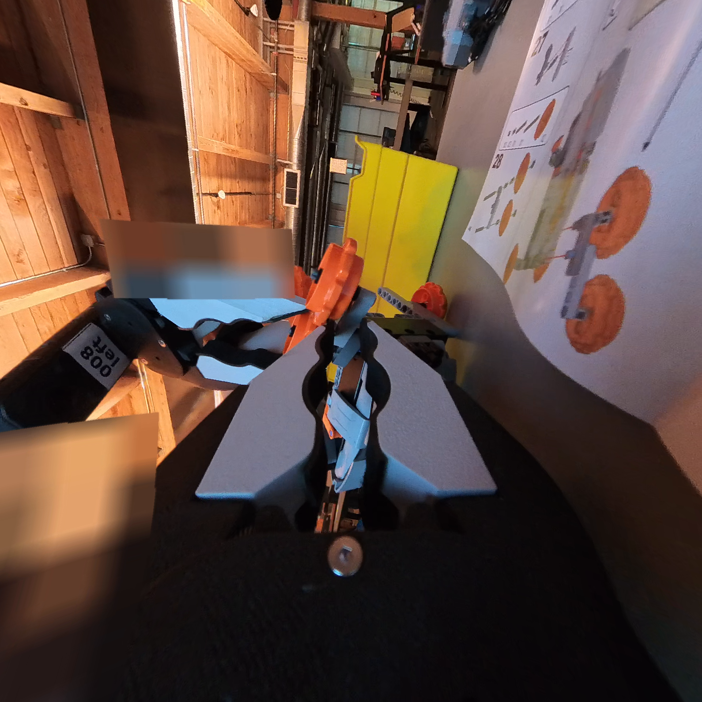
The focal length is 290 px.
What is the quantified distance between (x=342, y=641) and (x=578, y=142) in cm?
13.0

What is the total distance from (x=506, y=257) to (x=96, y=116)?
342.5 centimetres

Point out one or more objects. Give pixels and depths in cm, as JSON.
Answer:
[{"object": "orange wheel", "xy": [335, 280], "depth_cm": 12.2}]

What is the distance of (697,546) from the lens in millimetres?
51

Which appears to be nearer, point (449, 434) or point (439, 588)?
point (439, 588)

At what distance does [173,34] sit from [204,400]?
3616 mm

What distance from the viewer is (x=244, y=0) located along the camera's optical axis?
14.163 ft

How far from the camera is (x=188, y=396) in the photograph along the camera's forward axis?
3.771 m

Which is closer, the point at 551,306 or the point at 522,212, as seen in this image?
the point at 551,306

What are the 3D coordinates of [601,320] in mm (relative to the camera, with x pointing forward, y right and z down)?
(66, 56, -7)

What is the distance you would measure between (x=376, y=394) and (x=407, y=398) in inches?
0.79

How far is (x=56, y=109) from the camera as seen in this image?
2.086 m

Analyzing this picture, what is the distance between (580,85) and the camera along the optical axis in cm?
10.0

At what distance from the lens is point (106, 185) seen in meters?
2.496

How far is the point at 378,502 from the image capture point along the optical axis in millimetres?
138

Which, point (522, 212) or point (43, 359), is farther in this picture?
point (43, 359)

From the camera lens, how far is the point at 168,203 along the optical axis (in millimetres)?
2520

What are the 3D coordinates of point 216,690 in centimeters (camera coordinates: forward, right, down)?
(3.8, -1.7, 4.3)
